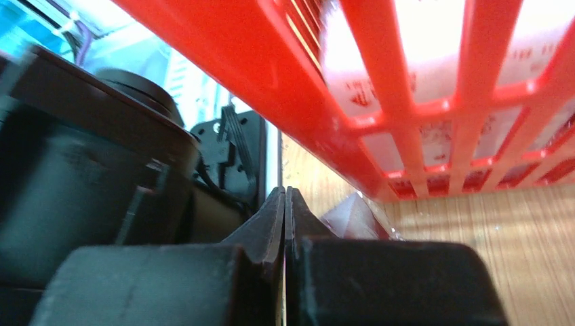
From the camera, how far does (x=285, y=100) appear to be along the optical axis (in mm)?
64

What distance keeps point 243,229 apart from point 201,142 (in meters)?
0.162

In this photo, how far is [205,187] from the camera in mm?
163

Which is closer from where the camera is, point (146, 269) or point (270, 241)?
point (146, 269)

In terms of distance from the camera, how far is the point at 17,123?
6.9cm

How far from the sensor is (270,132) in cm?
22.3

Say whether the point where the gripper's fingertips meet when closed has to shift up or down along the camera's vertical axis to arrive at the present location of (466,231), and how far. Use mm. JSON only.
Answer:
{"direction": "down", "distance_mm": 19}

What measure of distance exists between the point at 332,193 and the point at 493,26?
148 mm

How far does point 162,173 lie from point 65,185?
0.027 metres

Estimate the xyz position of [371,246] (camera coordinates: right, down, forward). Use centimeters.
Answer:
(1.0, 1.0, 3.5)

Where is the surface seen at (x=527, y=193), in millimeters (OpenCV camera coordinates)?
(124, 16, 147)

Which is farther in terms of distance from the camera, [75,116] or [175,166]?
[175,166]

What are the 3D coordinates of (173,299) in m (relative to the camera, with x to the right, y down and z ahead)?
(-0.012, 0.015, 0.031)

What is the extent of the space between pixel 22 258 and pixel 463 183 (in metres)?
0.151

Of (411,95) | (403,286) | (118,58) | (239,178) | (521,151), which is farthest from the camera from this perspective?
(118,58)

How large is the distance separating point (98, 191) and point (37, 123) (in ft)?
0.073

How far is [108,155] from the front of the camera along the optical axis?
83 mm

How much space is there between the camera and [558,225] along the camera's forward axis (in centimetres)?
13.8

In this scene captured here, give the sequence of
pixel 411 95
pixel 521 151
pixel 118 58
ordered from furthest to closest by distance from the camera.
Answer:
pixel 118 58, pixel 521 151, pixel 411 95

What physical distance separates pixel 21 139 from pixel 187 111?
208 mm

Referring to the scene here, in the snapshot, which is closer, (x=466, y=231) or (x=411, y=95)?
(x=411, y=95)

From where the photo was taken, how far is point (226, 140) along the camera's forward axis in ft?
0.751

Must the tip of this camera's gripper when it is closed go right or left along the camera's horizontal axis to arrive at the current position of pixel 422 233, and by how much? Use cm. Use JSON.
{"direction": "right", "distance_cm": 8.2}

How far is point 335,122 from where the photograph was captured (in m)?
0.074

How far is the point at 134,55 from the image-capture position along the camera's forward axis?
357 mm

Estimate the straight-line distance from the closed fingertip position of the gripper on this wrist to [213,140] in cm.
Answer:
10.5

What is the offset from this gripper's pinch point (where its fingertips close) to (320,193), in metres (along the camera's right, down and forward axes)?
(0.029, 0.003, 0.041)
